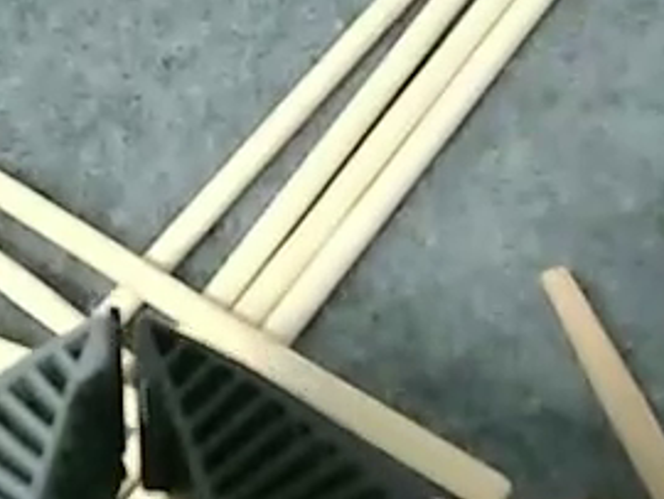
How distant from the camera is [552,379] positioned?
0.171m

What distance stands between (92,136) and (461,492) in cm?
8.0

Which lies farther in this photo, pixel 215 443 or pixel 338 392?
pixel 338 392

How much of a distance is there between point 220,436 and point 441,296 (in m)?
0.073

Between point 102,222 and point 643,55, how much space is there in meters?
0.092

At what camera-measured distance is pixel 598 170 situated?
182mm

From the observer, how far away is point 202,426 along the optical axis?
0.357 feet

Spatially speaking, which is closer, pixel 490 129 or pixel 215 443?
pixel 215 443

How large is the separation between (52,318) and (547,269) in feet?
0.247

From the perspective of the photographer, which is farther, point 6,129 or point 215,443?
point 6,129

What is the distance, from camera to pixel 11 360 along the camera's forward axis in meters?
0.164

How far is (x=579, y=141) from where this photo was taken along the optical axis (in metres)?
0.182

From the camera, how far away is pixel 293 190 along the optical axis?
17.5 centimetres

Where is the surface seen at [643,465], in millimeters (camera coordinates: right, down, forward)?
(42, 29, 163)

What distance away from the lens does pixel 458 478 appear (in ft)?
0.526

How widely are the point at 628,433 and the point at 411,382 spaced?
1.19 inches

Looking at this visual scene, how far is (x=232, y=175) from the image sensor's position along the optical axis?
0.579 feet

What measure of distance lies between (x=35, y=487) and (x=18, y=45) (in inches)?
4.41

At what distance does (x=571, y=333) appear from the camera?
171mm

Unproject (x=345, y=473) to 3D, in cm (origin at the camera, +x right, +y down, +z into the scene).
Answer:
(0.1, 2.0, 10.4)

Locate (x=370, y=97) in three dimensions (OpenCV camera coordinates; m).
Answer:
(0.006, -0.025, 0.181)
